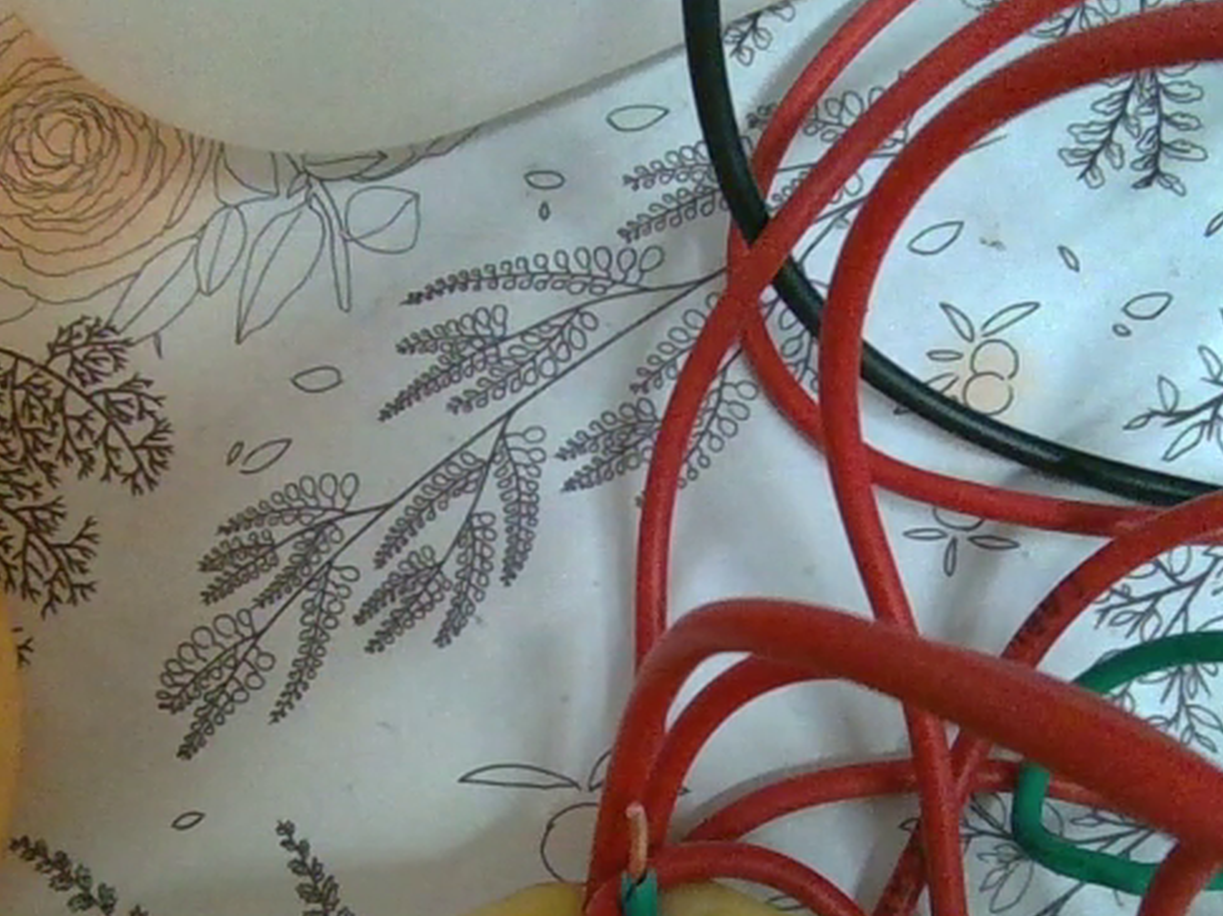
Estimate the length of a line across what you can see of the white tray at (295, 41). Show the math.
Actual size: about 6.1 cm
Edges: (71, 60), (645, 60)
Size in the image = 645 - 71 = 574 px
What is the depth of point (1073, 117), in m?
0.11
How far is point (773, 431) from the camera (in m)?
0.10
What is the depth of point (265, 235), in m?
0.11
